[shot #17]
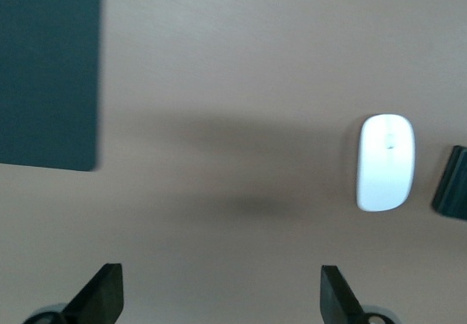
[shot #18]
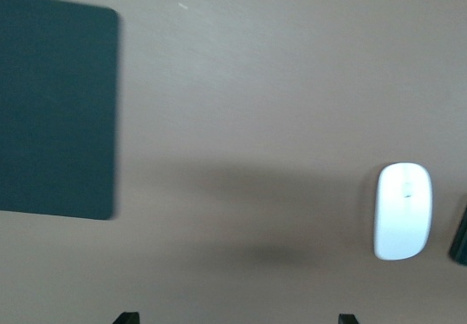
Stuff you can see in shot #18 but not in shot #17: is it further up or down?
up
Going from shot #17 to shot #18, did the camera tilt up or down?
up
